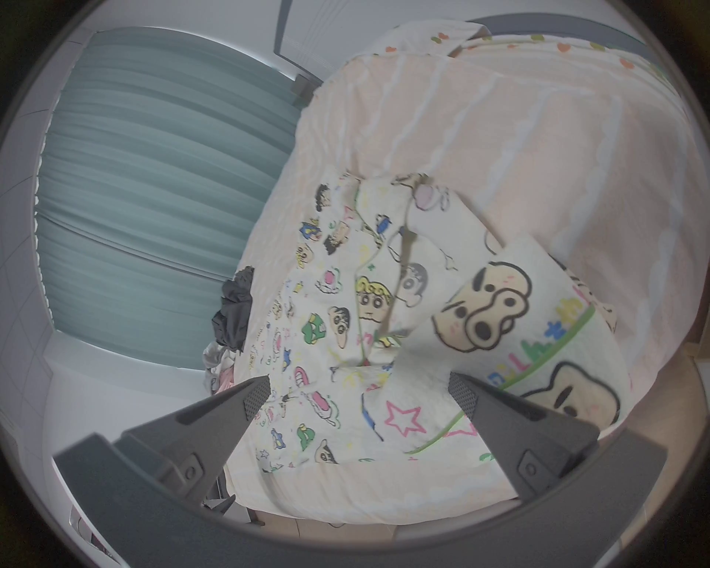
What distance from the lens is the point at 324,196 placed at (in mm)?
279

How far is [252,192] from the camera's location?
1314mm

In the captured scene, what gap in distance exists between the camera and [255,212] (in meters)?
1.413

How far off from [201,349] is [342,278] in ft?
8.371

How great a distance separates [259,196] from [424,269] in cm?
160.7

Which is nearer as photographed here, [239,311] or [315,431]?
[315,431]

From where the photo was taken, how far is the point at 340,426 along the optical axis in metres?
0.169

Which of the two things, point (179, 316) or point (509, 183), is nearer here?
point (509, 183)

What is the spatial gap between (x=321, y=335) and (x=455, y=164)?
0.255 metres

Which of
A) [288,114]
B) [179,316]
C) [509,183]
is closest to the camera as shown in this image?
[509,183]

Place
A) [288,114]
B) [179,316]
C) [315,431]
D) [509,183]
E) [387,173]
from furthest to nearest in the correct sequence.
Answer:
1. [179,316]
2. [288,114]
3. [387,173]
4. [315,431]
5. [509,183]

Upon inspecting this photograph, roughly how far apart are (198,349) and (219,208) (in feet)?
5.549

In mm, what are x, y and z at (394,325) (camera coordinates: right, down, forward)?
(36, 37, 166)

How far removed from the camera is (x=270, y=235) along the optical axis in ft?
2.322

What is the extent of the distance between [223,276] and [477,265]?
6.432 feet

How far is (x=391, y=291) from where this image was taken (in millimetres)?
171

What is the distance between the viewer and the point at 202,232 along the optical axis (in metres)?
1.283

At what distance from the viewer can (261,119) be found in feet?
3.411

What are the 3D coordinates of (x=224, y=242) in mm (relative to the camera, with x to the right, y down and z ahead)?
(-1120, -354, 1427)

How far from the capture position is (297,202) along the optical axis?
494mm

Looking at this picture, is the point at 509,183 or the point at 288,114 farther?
the point at 288,114

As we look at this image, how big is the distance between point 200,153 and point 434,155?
64.21 inches

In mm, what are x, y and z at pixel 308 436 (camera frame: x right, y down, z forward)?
(-60, 200, 206)
